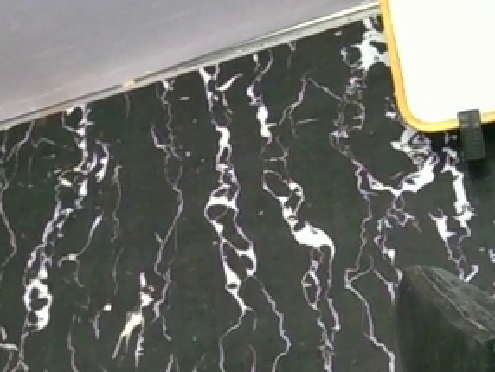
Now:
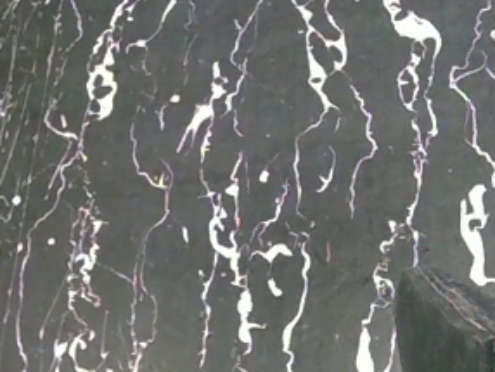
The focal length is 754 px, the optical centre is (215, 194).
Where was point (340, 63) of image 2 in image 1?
[251, 269]
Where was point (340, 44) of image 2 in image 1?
[249, 252]
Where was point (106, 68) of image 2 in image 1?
[41, 281]
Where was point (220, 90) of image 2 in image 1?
[148, 298]
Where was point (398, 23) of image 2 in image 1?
[297, 233]
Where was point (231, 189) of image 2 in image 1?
out of view
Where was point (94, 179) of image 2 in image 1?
out of view
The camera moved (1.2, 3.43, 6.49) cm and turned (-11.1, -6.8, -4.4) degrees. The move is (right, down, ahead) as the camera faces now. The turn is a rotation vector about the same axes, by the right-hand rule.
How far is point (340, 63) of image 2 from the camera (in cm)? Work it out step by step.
Match in image 1: (251, 269)
Lens distortion: small
Corrected for the turn = (251, 269) rotated by (11.1, 6.8, 4.4) degrees = (341, 129)
Shift in y = 129 - 63 = 66 px
Pixels from centre = 129 - 194 = -65 px
Depth = (focal length · move down - pixels from centre · move ahead) / shift = (754 · 3.43 - (-65) · 6.49) / 66 = (2586.22 - (-421.85)) / 66 = 3008.07 / 66 = 45.6 cm
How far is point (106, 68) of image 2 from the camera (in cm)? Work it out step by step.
Match in image 1: (41, 281)
Lens distortion: small
Corrected for the turn = (41, 281) rotated by (11.1, 6.8, 4.4) degrees = (133, 124)
Shift in y = 124 - 68 = 56 px
Pixels from centre = 124 - 194 = -70 px
Depth = (focal length · move down - pixels from centre · move ahead) / shift = (754 · 3.43 - (-70) · 6.49) / 56 = (2586.22 - (-454.3)) / 56 = 3040.52 / 56 = 54.3 cm
